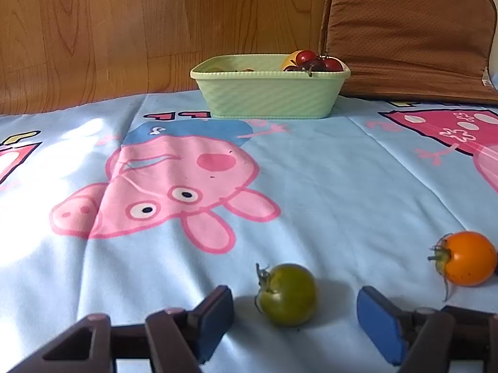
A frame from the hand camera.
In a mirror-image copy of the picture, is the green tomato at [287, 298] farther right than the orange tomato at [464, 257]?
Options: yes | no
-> yes
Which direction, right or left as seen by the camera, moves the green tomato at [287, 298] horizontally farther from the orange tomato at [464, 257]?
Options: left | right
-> left
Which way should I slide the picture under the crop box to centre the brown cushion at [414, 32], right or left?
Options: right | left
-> left
